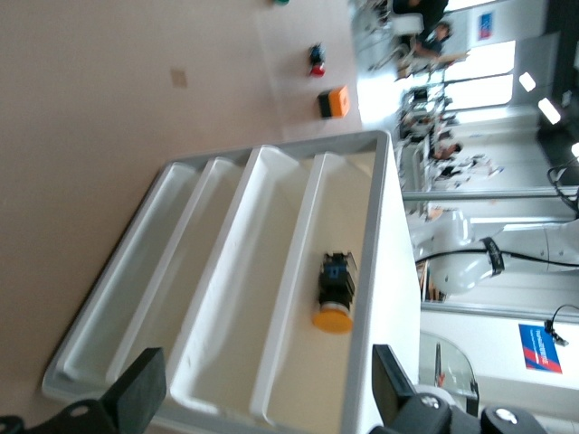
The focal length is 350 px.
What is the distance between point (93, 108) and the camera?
366 mm

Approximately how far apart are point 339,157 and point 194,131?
0.25 metres

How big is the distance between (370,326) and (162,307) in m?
0.19

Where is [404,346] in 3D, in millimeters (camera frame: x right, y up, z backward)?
(117, -131, -363)

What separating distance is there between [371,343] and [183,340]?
14.3 cm

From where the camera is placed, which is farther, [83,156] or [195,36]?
[195,36]

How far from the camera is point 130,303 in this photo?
34.7 centimetres

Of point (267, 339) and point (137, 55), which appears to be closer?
point (267, 339)

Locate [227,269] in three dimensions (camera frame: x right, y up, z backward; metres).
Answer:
(-0.059, -0.045, -0.319)

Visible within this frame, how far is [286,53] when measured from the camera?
2.629 ft

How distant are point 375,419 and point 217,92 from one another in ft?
1.65

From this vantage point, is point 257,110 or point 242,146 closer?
point 242,146

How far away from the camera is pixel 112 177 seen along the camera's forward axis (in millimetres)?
386

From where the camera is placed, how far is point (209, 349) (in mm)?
288

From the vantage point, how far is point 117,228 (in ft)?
1.28

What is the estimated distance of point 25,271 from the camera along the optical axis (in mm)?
305

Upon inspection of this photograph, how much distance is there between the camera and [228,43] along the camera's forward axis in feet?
1.94

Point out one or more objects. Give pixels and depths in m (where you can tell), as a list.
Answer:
- button [334, 292]: 0.319 m
- topmost drawer [339, 207]
